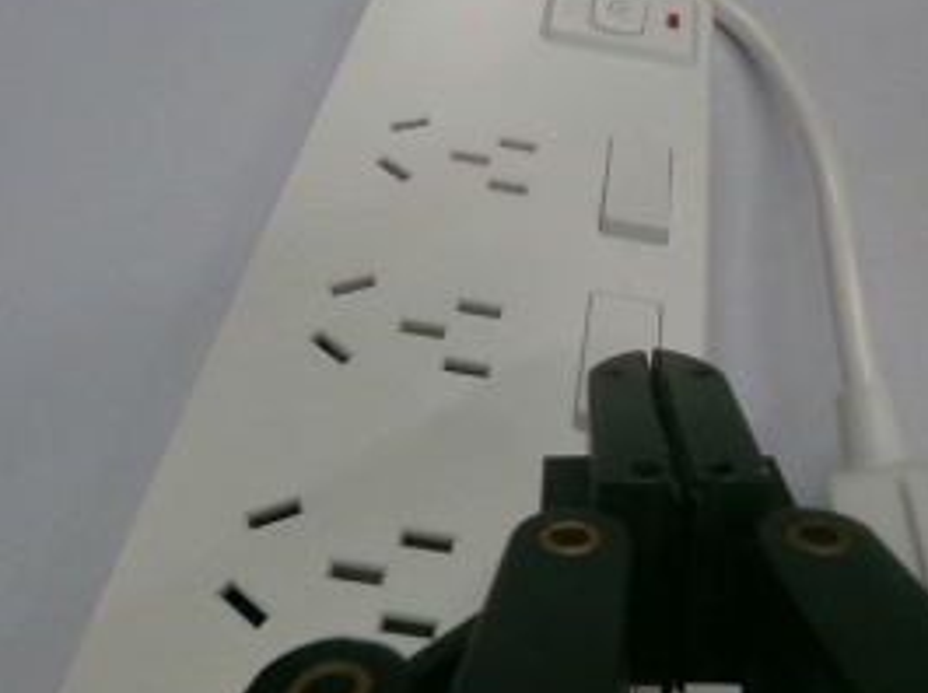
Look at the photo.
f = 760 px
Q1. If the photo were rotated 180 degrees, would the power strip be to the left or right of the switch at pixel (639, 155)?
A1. right

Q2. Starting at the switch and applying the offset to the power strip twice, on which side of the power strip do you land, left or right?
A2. left

